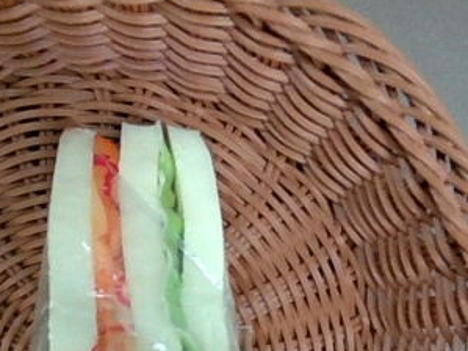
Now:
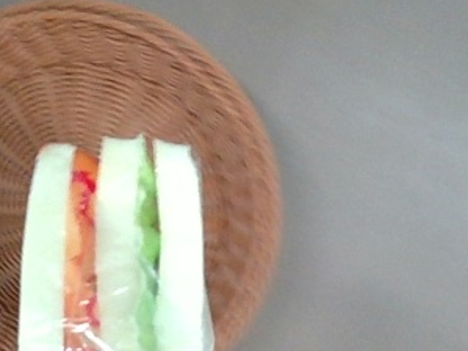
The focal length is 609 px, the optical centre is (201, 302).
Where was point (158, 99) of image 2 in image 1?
[296, 201]
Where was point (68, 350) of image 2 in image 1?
moved
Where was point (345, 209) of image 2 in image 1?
out of view
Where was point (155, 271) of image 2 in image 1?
moved
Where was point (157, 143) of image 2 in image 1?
moved
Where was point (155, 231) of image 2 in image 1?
moved
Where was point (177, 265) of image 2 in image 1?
moved
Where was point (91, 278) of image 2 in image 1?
moved
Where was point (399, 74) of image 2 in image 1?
out of view
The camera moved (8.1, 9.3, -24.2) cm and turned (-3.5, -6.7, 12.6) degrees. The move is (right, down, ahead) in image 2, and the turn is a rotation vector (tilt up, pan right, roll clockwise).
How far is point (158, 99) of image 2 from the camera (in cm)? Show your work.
In image 1: (296, 201)
Lens distortion: small
Corrected for the turn = (296, 201) rotated by (3.5, 6.7, -12.6) degrees = (342, 133)
Disparity in x = 342 - 158 = 184 px
Pixels from centre = 342 - 201 = 141 px
Depth = (focal length * move right - pixels from centre * move ahead) / disparity = (609 * 8.1 - 141 * (-24.2)) / 184 = (4932.9 - (-3412.2)) / 184 = 8345.1 / 184 = 45.4 cm
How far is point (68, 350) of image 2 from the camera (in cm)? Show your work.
In image 1: it moved, so can't triangulate
Depth by eye ~ 13.0 cm
